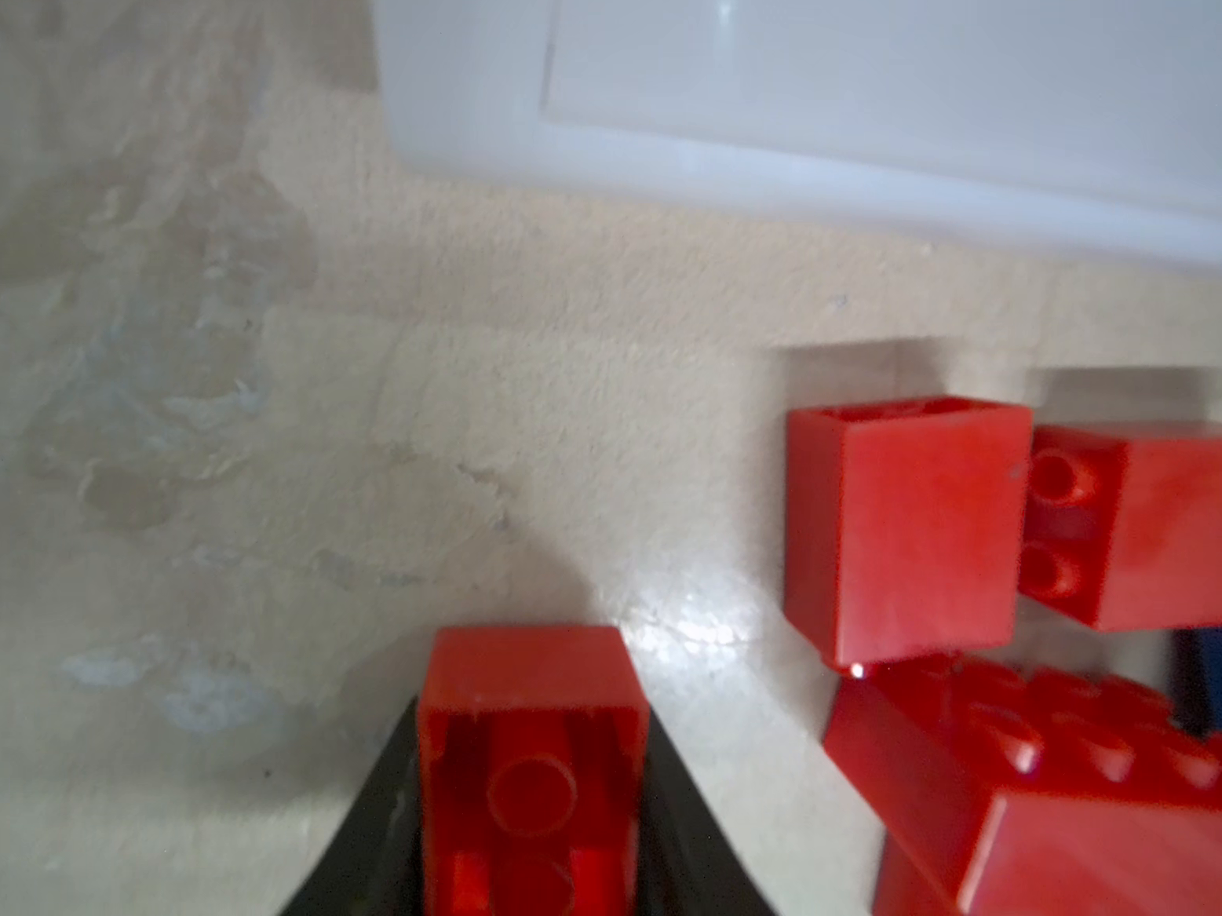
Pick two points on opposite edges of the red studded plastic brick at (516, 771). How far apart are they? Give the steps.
Actual size ≈ 3.1 cm
Edge pixels: (421, 771), (642, 771)
Size in the image = 642 - 421 = 221 px
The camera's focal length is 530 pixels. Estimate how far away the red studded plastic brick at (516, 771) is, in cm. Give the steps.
Depth = focal length * actual size / size in the image = 530 * 3.1 / 221 = 7.4 cm
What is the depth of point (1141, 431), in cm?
9.1
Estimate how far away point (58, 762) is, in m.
0.092
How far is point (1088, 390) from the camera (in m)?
0.100
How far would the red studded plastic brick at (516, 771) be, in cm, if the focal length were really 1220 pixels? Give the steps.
Depth = focal length * actual size / size in the image = 1220 * 3.1 / 221 = 17.1 cm
